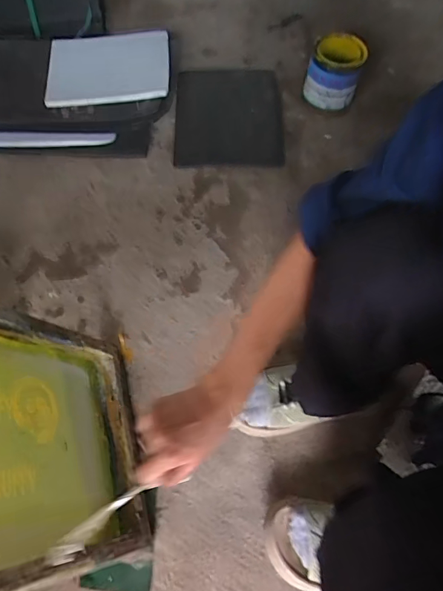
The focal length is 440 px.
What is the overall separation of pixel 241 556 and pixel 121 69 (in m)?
1.092

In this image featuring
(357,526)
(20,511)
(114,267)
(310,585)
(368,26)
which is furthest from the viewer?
(368,26)

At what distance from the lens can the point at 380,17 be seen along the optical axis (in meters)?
1.245

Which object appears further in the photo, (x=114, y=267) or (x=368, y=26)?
(x=368, y=26)

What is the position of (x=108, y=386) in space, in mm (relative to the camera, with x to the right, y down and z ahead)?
(-172, 137, 664)

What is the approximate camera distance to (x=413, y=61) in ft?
3.795

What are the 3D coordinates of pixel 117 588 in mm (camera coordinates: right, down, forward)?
(-135, 382, 569)

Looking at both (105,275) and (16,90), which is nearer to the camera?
(105,275)

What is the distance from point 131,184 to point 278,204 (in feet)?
0.986

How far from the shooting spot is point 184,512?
2.005 ft

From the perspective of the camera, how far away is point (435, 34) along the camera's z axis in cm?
118.5

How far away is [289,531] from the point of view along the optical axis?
0.566 metres

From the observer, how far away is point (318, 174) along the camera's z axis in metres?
0.954

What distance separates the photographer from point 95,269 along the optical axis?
80.4cm

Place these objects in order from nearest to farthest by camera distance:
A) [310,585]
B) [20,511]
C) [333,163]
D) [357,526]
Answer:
[357,526] → [20,511] → [310,585] → [333,163]

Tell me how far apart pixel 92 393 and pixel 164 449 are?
0.925ft

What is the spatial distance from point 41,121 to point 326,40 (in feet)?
2.016

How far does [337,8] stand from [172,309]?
3.689ft

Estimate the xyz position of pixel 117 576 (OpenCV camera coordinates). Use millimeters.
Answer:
(-137, 369, 575)

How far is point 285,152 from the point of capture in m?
0.941

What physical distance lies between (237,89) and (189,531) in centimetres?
91.8

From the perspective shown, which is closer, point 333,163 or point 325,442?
point 325,442

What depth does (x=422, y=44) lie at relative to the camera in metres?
1.178
